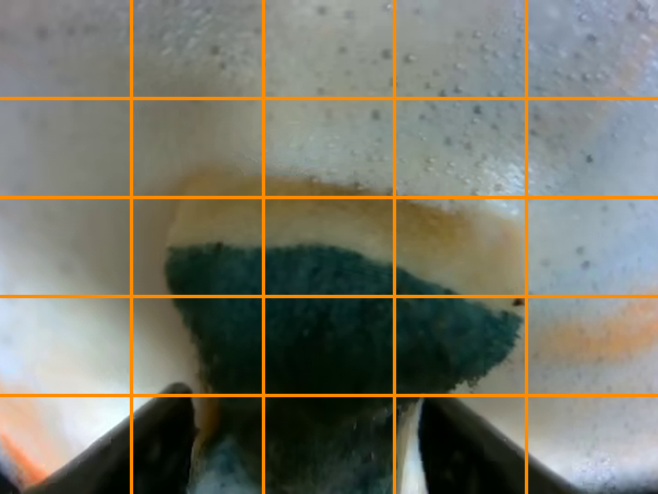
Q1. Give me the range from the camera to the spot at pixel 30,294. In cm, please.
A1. 9.8

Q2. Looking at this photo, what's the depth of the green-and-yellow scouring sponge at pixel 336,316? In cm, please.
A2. 7.3

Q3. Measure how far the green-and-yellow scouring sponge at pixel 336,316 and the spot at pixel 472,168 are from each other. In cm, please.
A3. 3.5

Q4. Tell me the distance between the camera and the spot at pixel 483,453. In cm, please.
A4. 6.5

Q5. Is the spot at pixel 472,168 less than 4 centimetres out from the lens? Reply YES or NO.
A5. NO

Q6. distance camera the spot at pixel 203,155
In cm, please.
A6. 8.0

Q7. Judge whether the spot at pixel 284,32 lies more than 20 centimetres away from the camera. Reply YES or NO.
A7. NO

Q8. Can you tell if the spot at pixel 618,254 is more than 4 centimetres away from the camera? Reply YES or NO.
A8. YES

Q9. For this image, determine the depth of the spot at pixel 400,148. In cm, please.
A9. 7.8

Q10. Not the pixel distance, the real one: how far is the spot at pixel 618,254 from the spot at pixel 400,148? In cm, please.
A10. 4.6

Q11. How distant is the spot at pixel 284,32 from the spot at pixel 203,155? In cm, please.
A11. 2.6

